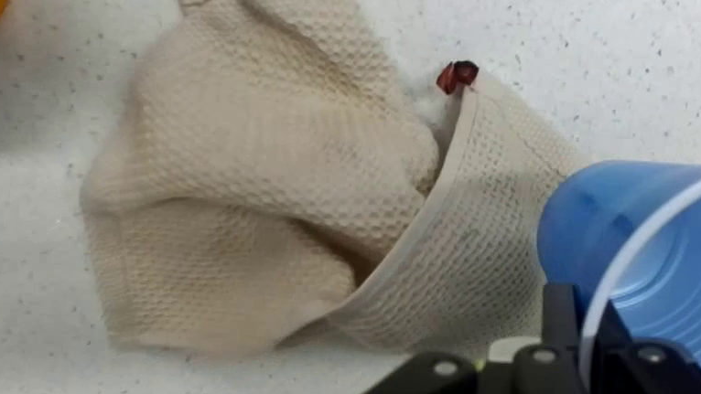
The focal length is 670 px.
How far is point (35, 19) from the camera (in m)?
0.296
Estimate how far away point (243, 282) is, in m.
0.323
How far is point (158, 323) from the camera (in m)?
0.354
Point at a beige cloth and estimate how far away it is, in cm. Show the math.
Position in the image: (269, 228)
Edge pixels: (107, 148), (558, 136)
Span in the image = √((558 − 107)² + (148 − 136)²) = 451 px
Actual span ≈ 20.4 cm
Depth = focal length × actual span / span in the image = 670 × 20.4 / 451 = 30.3 cm
